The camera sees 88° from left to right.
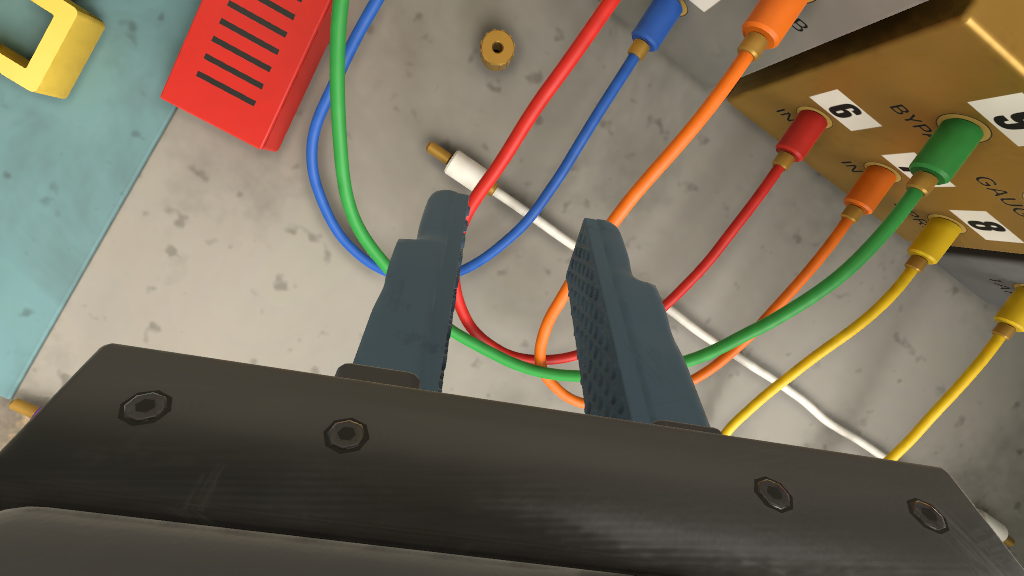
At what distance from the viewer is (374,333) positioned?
0.299 feet

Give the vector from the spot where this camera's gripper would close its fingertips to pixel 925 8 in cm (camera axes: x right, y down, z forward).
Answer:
(15.1, -8.9, 4.7)

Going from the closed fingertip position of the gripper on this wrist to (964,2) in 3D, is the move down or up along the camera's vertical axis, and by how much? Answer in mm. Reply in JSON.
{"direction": "up", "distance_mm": 82}

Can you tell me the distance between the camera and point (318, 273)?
1.097ft

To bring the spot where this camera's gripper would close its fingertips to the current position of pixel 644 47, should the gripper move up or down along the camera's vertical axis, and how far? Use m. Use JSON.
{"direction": "up", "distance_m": 0.107}

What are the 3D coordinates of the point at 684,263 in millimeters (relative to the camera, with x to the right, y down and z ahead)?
(114, -16, 355)

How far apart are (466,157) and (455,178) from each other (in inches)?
0.55

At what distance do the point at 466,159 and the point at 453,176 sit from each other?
1.3 centimetres

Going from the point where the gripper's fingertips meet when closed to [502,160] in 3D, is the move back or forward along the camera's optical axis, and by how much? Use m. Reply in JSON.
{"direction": "forward", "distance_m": 0.073}

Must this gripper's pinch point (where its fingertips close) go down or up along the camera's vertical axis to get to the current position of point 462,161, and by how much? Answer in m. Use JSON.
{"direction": "up", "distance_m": 0.060}

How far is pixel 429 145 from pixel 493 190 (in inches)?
1.80

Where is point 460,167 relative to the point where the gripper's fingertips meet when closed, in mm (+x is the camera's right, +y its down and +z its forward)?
(-33, -56, 164)

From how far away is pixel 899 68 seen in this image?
8.51 inches

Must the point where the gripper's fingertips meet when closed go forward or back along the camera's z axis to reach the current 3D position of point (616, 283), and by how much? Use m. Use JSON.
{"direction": "back", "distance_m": 0.031}

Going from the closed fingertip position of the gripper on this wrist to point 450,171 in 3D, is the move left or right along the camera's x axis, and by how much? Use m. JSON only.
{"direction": "left", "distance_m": 0.039}

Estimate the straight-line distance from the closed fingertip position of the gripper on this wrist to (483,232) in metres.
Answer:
0.189

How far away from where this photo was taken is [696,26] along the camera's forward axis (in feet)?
0.915

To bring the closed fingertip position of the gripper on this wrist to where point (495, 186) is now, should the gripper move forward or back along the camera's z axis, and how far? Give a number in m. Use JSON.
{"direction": "forward", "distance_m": 0.171}

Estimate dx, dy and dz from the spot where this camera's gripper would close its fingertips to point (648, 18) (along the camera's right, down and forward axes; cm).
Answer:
(6.6, -12.0, 11.6)

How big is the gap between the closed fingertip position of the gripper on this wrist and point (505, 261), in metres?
0.192
